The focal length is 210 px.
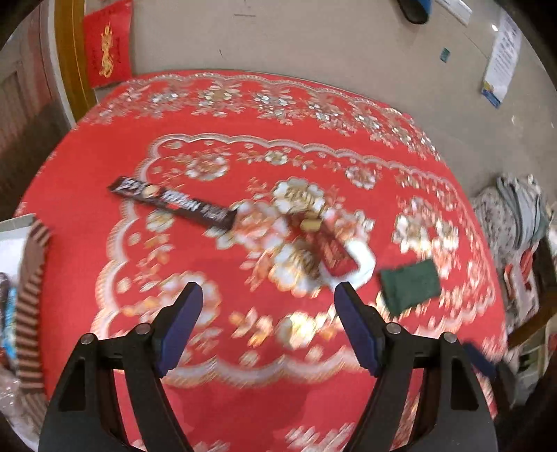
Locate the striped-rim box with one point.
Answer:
(33, 289)

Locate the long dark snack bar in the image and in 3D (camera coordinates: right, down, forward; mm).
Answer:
(172, 205), at (-89, -21, 186)

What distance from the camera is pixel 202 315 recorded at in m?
0.15

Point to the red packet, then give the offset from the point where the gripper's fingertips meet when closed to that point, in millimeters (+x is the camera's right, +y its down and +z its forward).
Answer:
[332,252], offset (55, -14, 44)

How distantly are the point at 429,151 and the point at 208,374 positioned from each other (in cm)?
59.3

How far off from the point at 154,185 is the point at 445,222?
41.6cm

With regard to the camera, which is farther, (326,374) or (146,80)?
(146,80)

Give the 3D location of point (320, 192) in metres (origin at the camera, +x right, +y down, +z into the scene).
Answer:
(0.061, -0.042, 0.241)

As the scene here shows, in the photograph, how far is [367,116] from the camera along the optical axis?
1.317ft

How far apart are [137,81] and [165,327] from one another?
1.857 ft

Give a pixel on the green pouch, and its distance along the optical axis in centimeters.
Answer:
(409, 285), 18.5 centimeters

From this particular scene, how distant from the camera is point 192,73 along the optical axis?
39.6 cm

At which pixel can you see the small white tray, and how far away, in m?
(362, 259), 0.181 m

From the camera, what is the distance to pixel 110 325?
129 mm

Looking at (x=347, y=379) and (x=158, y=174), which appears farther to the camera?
(x=158, y=174)

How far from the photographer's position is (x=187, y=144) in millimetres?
249

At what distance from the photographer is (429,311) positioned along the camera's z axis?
0.594 feet

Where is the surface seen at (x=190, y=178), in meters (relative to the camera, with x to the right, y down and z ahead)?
(-0.084, -0.055, 0.220)

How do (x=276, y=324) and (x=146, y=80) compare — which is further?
(x=146, y=80)

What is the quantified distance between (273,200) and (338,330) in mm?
142

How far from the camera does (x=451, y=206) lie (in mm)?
294

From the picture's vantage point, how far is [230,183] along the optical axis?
0.22 m
